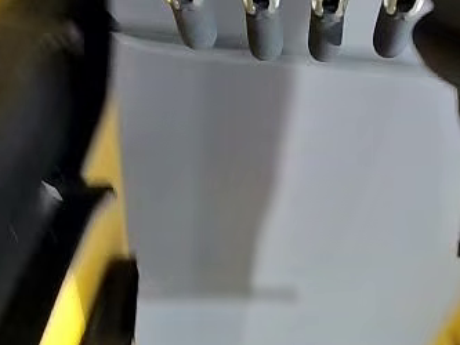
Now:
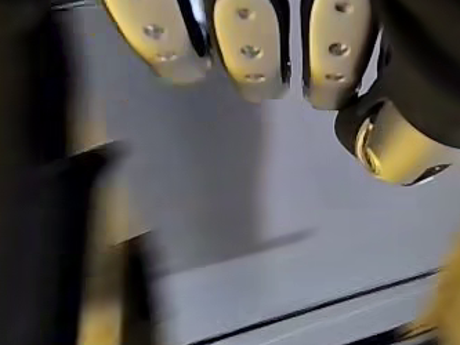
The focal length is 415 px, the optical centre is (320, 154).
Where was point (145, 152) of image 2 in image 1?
[159, 177]
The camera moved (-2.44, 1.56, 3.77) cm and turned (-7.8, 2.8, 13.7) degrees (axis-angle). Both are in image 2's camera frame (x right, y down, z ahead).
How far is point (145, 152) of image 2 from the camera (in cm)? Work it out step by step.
Same point in image 1: (159, 177)
Lens distortion: small
Without the rotation = (159, 177) rotated by (7.8, -2.8, -13.7) degrees = (140, 161)
Parallax in y = 161 - 152 = 9 px, too small to triangulate
Estimated depth ≈ 61.6 cm
